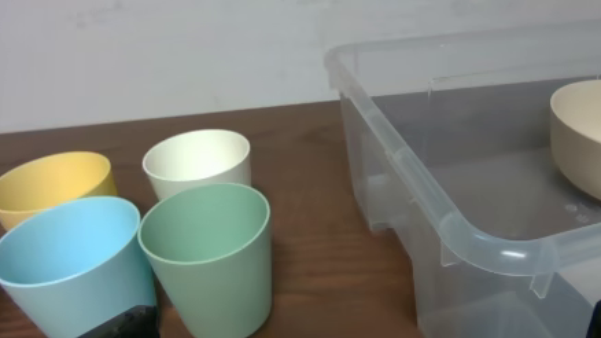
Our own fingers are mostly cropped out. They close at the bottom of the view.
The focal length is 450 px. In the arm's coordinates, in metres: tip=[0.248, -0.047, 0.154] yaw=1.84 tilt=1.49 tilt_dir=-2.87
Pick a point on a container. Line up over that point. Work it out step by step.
Container: pixel (522, 250)
Where the gripper would land: below the picture
Error right in the picture ≈ 0.058 m
Error up in the picture ≈ 0.061 m
Picture right, in the arm's axes = (cos(yaw), sin(yaw)) = (cos(1.84), sin(1.84)) = (-0.266, 0.964)
Picture up, in the arm's axes = (-sin(yaw), cos(yaw)) = (-0.964, -0.266)
Move = error right * picture right + error up * picture up = 0.058 * (-0.266, 0.964) + 0.061 * (-0.964, -0.266) = (-0.074, 0.040) m
New position = tip + move = (0.248, -0.047) + (-0.074, 0.040) = (0.174, -0.007) m
Length of the move = sqrt((-0.074)^2 + 0.040^2) = 0.084 m
Already lined up (within 0.02 m)? 0.084 >= 0.02, so no
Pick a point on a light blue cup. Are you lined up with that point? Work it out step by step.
Light blue cup: pixel (83, 286)
Where the gripper would land: below the picture
Error right in the picture ≈ -0.151 m
Error up in the picture ≈ 0.105 m
Picture right, in the arm's axes = (cos(yaw), sin(yaw)) = (cos(1.84), sin(1.84)) = (-0.266, 0.964)
Picture up, in the arm's axes = (-sin(yaw), cos(yaw)) = (-0.964, -0.266)
Move = error right * picture right + error up * picture up = -0.151 * (-0.266, 0.964) + 0.105 * (-0.964, -0.266) = (-0.061, -0.173) m
New position = tip + move = (0.248, -0.047) + (-0.061, -0.173) = (0.187, -0.220) m
Length of the move = sqrt((-0.061)^2 + (-0.173)^2) = 0.183 m
Lined up (within 0.02 m)? 0.183 >= 0.02, so no
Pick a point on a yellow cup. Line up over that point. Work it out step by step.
Yellow cup: pixel (65, 176)
Where the gripper would land: below the picture
Error right in the picture ≈ -0.229 m
Error up in the picture ≈ 0.220 m
Picture right, in the arm's axes = (cos(yaw), sin(yaw)) = (cos(1.84), sin(1.84)) = (-0.266, 0.964)
Picture up, in the arm's axes = (-sin(yaw), cos(yaw)) = (-0.964, -0.266)
Move = error right * picture right + error up * picture up = -0.229 * (-0.266, 0.964) + 0.220 * (-0.964, -0.266) = (-0.151, -0.279) m
New position = tip + move = (0.248, -0.047) + (-0.151, -0.279) = (0.097, -0.326) m
Length of the move = sqrt((-0.151)^2 + (-0.279)^2) = 0.317 m
Already lined up (within 0.02 m)? 0.317 >= 0.02, so no
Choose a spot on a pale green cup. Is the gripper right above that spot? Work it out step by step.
Pale green cup: pixel (205, 228)
Where the gripper would land: below the picture
Error right in the picture ≈ -0.111 m
Error up in the picture ≈ 0.178 m
Picture right, in the arm's axes = (cos(yaw), sin(yaw)) = (cos(1.84), sin(1.84)) = (-0.266, 0.964)
Picture up, in the arm's axes = (-sin(yaw), cos(yaw)) = (-0.964, -0.266)
Move = error right * picture right + error up * picture up = -0.111 * (-0.266, 0.964) + 0.178 * (-0.964, -0.266) = (-0.142, -0.154) m
New position = tip + move = (0.248, -0.047) + (-0.142, -0.154) = (0.106, -0.201) m
Length of the move = sqrt((-0.142)^2 + (-0.154)^2) = 0.209 m
Lined up (within 0.02 m)? 0.209 >= 0.02, so no
